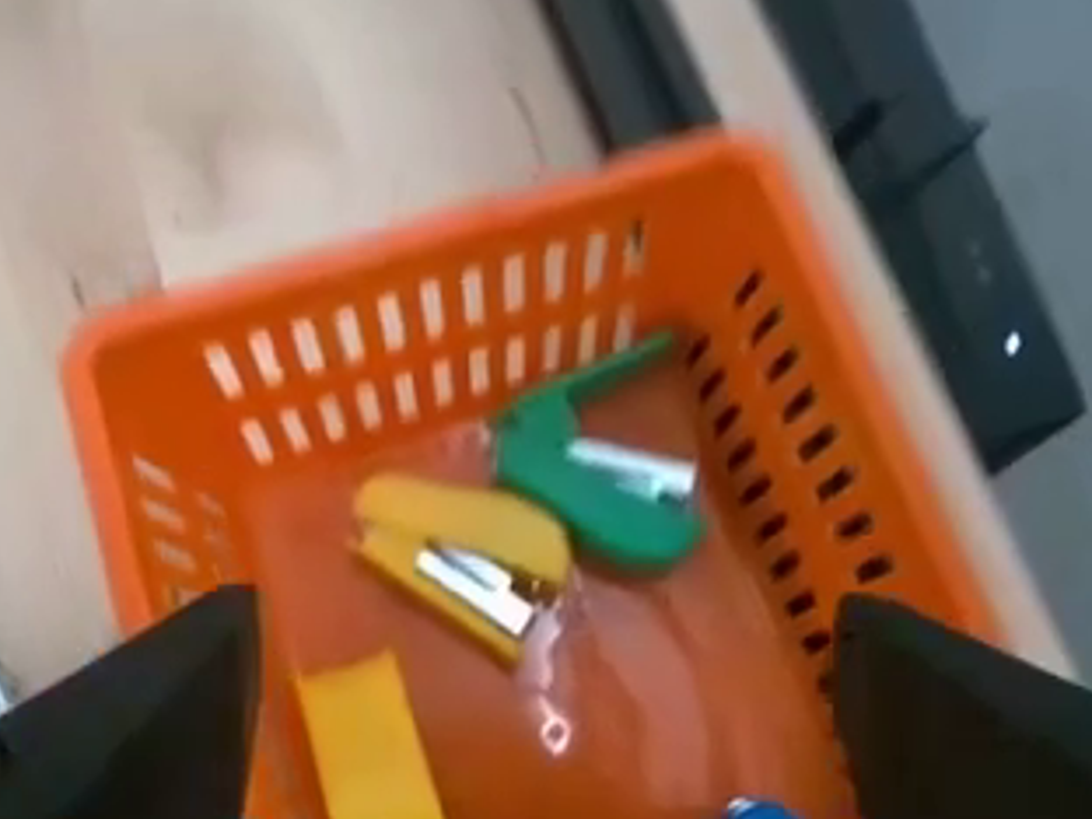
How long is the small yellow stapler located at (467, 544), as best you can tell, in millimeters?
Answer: 36 millimeters
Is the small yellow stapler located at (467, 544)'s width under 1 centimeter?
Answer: no
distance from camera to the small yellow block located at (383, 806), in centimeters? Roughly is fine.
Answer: 18 centimeters
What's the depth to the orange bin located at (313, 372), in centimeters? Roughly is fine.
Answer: 19 centimeters
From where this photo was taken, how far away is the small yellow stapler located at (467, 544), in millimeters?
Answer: 197 millimeters
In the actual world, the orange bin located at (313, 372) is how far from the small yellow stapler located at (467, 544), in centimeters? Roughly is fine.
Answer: 4 centimeters
